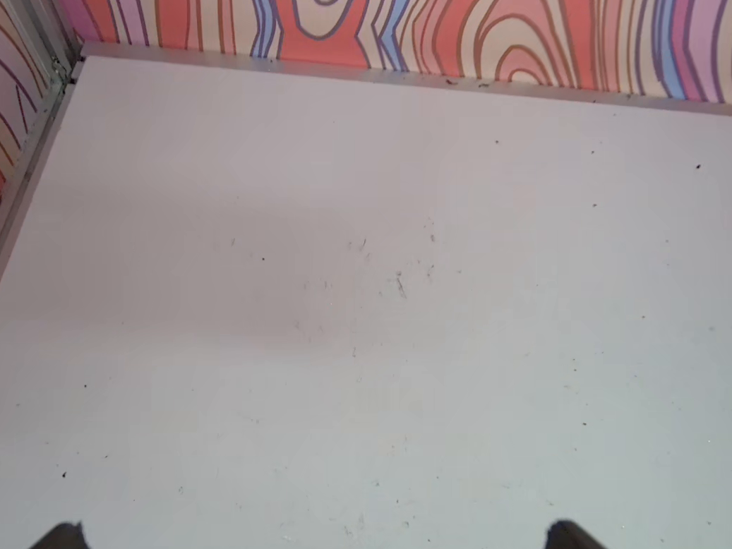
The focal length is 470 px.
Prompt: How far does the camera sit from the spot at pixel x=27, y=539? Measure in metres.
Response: 0.264 metres

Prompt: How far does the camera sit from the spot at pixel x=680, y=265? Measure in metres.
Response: 0.421 metres

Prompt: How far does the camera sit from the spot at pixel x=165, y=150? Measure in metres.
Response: 0.404 metres

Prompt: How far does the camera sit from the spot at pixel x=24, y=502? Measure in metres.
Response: 0.271 metres

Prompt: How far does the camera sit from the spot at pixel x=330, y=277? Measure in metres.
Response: 0.372 metres

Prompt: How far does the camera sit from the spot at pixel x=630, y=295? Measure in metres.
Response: 0.402 metres

